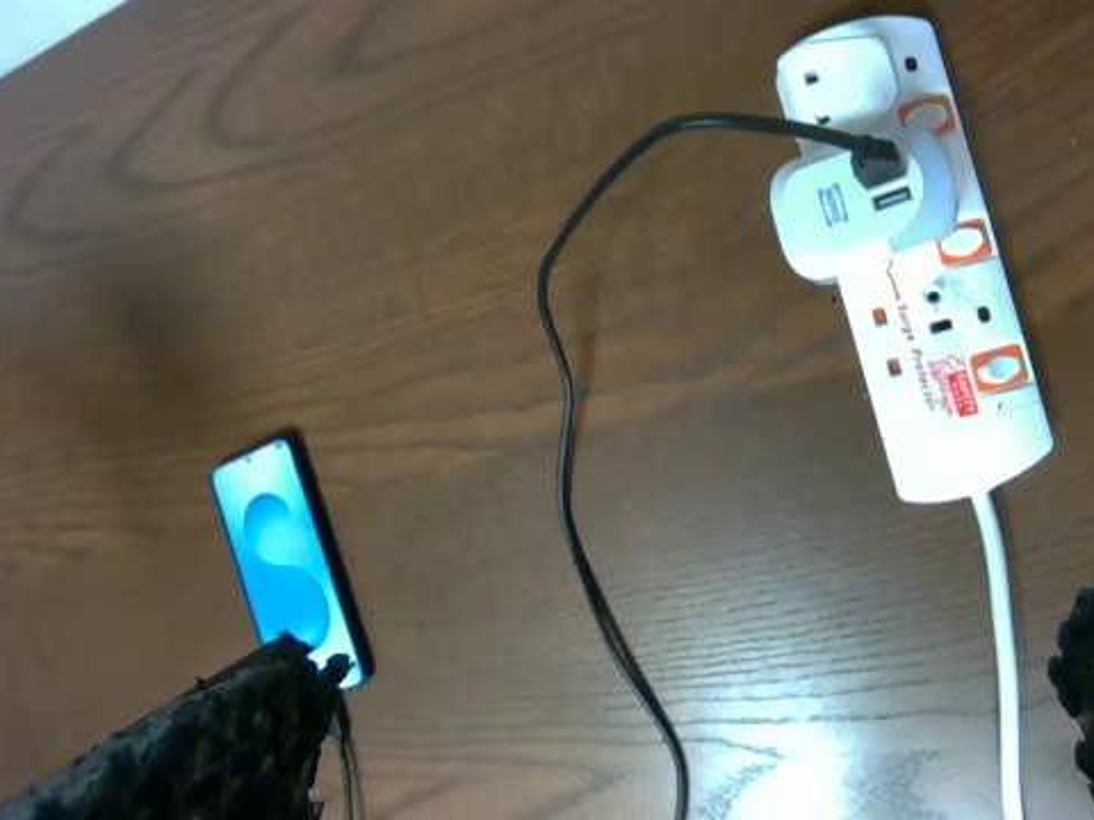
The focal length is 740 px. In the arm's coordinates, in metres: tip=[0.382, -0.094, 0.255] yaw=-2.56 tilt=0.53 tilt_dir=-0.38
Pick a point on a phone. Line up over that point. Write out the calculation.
Phone: at (265, 486)
Where the gripper would land: (844, 481)
Offset right in the picture ≈ -0.348 m
Offset up in the picture ≈ -0.016 m
Picture right, in the arm's axes = (cos(yaw), sin(yaw)) = (cos(-2.56), sin(-2.56)) = (-0.836, -0.549)
Picture up, in the arm's axes = (-sin(yaw), cos(yaw)) = (0.549, -0.836)
Move = offset right · picture right + offset up · picture up = -0.348 · (-0.836, -0.549) + (-0.016) · (0.549, -0.836) = (0.282, 0.204) m
Target = tip + move = (0.382, -0.094) + (0.282, 0.204) = (0.664, 0.110) m
Distance to move = √(0.282² + 0.204²) = 0.348 m
Lined up to begin with (within 0.02 m)? 0.348 ≥ 0.02, so no
